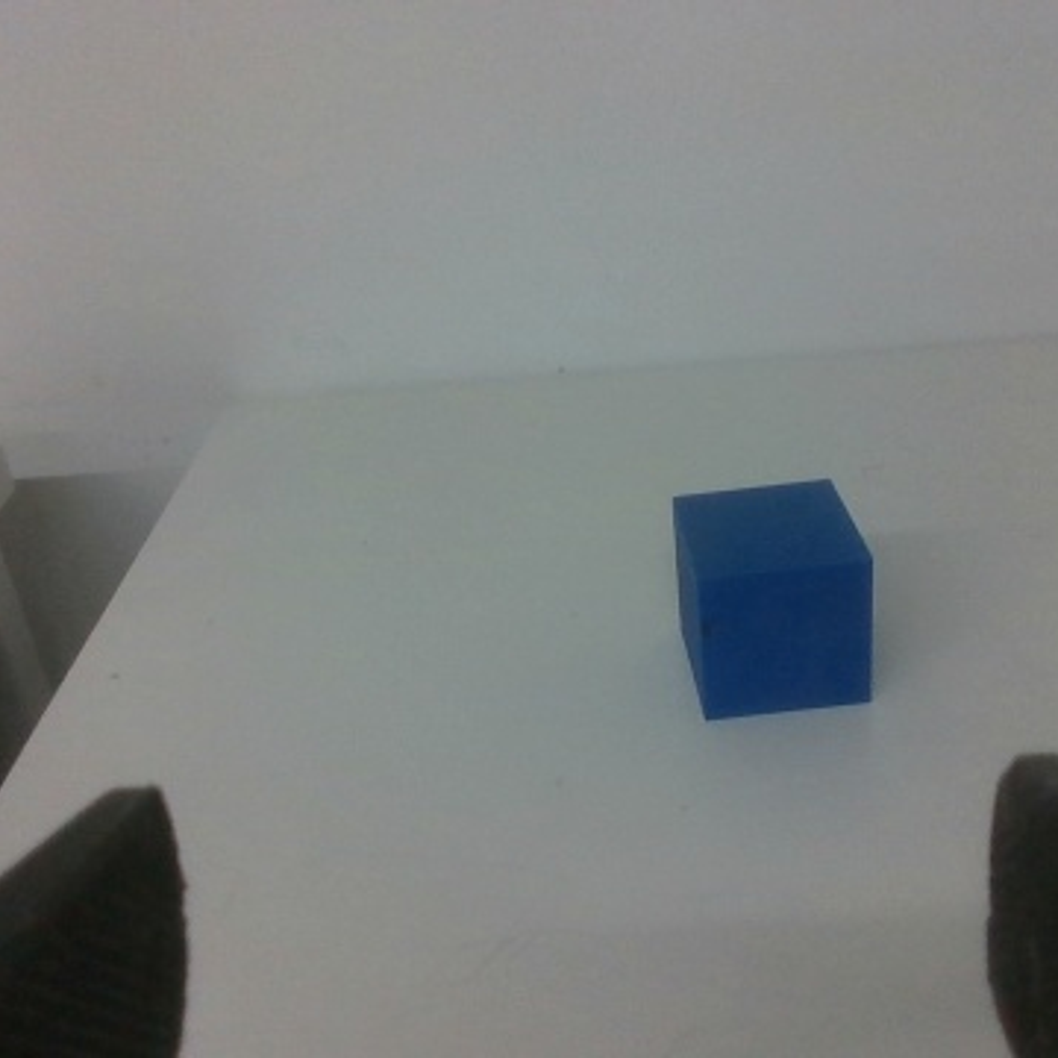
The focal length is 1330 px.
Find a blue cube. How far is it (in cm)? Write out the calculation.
Position in the image: (774, 559)
Opposite edges: (764, 489), (789, 708)
Apparent size = √((789 − 764)² + (708 − 489)²) = 220 px
Physical size ≈ 6.7 cm
Depth = focal length × physical size ÷ apparent size = 1330 × 6.7 ÷ 220 = 40.5 cm
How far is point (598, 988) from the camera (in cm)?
31.6
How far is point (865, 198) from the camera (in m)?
0.60
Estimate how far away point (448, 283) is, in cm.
62.9
